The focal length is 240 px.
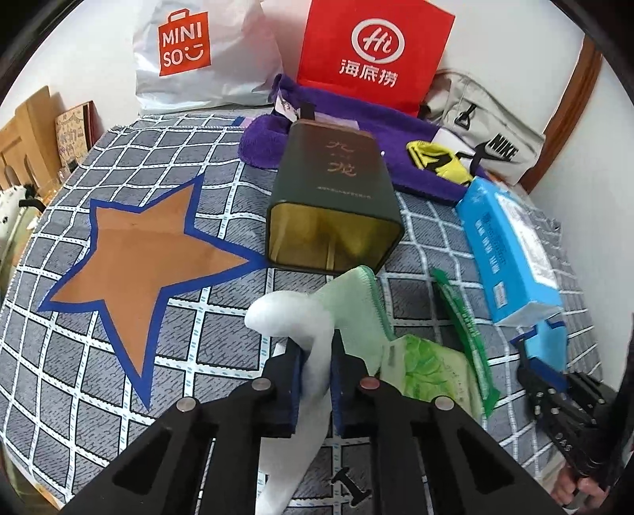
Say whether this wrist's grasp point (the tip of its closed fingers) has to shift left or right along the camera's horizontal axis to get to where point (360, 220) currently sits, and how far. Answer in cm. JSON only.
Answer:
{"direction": "right", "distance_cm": 2.6}

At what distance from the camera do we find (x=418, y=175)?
0.743 ft

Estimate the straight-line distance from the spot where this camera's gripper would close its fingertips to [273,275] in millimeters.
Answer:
56

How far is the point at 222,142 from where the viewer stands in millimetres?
241

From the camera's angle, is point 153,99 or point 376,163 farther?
point 153,99

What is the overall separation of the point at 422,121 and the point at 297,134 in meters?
0.324

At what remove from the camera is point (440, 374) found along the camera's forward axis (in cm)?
10.4

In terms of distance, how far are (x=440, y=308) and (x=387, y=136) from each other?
0.284m

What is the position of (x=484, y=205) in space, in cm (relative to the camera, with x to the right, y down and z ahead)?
(18.0, -7.4, 20.4)

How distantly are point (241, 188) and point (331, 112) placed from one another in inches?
9.30

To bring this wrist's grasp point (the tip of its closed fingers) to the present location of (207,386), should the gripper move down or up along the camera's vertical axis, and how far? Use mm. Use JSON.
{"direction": "down", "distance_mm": 28}

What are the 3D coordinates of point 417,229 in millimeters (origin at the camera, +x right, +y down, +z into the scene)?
(104, -45, 224)

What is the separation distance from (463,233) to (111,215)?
36.6 centimetres

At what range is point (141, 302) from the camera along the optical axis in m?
0.133

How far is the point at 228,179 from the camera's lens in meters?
0.206

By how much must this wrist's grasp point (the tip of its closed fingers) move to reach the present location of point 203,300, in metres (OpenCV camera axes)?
(-0.070, -0.019, 0.015)

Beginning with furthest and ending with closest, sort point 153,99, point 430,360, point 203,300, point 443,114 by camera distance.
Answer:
point 443,114 > point 153,99 > point 203,300 > point 430,360

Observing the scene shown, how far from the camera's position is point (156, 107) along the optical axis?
264 millimetres

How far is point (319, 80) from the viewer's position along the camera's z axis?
1.019 ft

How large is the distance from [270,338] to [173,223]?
12.2 centimetres

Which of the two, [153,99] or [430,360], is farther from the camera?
[153,99]

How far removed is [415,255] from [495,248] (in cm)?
8.9

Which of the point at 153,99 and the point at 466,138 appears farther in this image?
the point at 466,138

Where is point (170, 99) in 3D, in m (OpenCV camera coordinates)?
(-0.224, -0.275, 0.256)

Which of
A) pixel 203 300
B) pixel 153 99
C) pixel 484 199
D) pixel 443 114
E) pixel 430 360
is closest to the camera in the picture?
pixel 430 360

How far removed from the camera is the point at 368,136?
0.187 metres

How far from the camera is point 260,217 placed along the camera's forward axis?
0.187 m
